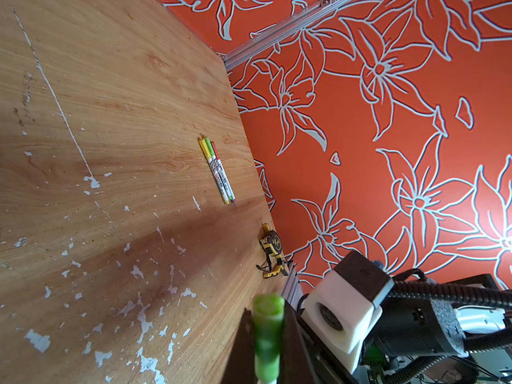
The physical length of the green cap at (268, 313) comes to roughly 2.8 cm.
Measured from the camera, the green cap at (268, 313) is 8.4 cm away.
